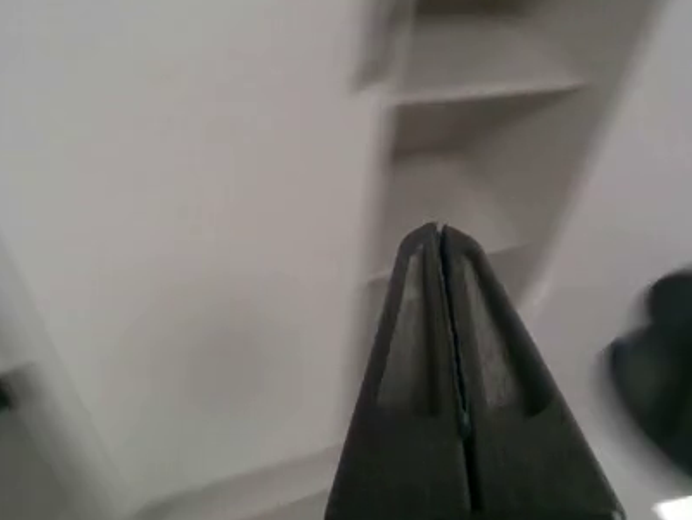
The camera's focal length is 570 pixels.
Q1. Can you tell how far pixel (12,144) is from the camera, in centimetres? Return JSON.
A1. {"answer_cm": 27.2}

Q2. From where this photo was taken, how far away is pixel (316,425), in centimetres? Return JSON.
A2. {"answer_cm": 51.2}

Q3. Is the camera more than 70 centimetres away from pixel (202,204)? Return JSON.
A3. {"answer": false}

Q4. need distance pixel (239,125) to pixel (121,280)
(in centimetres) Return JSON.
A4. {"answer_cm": 11.6}

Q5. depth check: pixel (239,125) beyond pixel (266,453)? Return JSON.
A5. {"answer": false}

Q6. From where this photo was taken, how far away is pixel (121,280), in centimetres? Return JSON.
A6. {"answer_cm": 33.9}

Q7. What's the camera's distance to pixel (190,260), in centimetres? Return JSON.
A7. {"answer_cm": 35.2}

